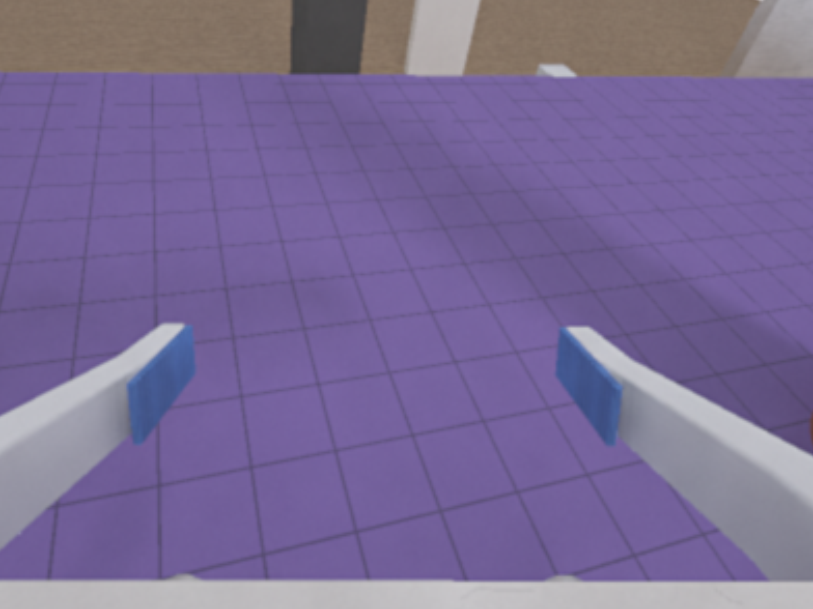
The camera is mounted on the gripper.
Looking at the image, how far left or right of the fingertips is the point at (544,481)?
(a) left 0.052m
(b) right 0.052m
(b) right 0.052m
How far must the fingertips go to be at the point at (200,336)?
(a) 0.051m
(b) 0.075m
(b) 0.075m
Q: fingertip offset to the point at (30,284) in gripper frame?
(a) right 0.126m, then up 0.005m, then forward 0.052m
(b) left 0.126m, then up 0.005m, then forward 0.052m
(b) left 0.126m, then up 0.005m, then forward 0.052m
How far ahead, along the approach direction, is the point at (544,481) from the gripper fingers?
0.006m
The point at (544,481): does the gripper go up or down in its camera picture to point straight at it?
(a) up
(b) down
(b) down
